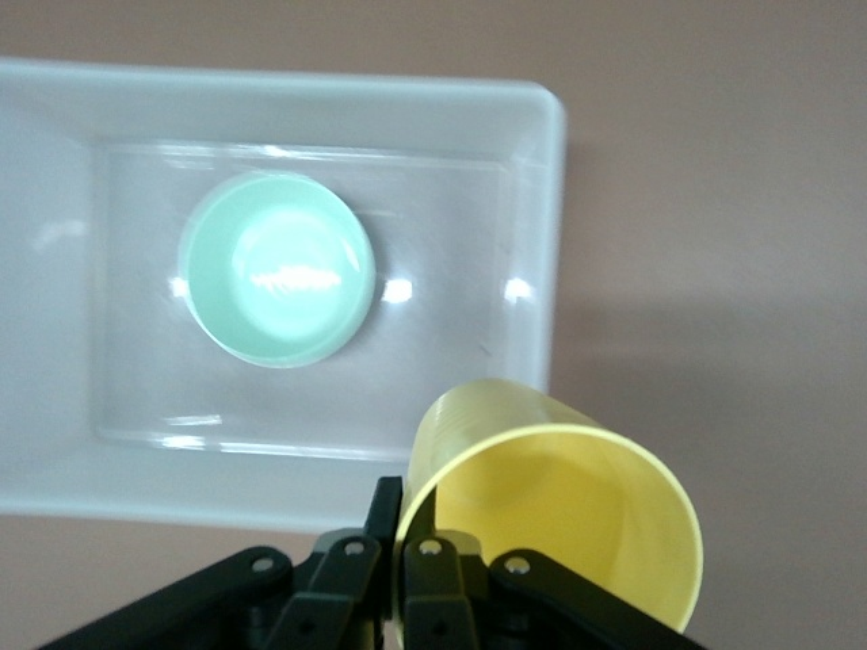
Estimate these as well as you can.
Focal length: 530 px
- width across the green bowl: 132 millimeters
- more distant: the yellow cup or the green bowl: The green bowl
